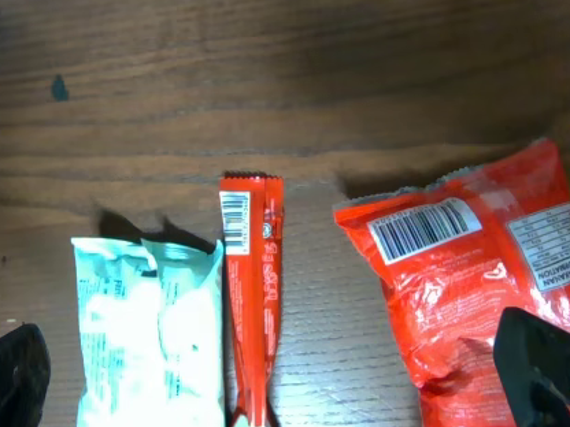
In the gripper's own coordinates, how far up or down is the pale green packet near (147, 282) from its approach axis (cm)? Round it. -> You'd move 6 centimetres down.
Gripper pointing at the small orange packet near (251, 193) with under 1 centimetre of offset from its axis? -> No
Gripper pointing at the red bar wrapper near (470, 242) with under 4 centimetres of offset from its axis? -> No
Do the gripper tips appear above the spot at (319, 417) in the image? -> Yes.
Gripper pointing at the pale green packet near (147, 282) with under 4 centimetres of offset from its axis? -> No
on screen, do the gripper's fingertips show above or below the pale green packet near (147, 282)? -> The gripper's fingertips appear below the pale green packet near (147, 282) in the image.
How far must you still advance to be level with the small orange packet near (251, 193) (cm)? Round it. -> Estimated 14 centimetres.
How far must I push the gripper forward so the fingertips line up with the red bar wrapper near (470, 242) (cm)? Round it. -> Around 9 centimetres to go.
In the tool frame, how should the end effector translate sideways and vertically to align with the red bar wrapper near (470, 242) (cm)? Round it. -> It's 9 centimetres right and 3 centimetres down in the gripper's frame.
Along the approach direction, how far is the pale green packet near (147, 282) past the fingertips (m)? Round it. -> Around 0.11 metres to go.
